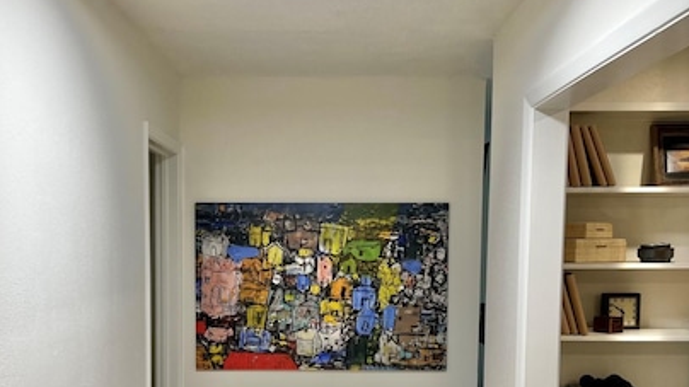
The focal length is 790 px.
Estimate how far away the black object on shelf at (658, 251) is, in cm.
312.9
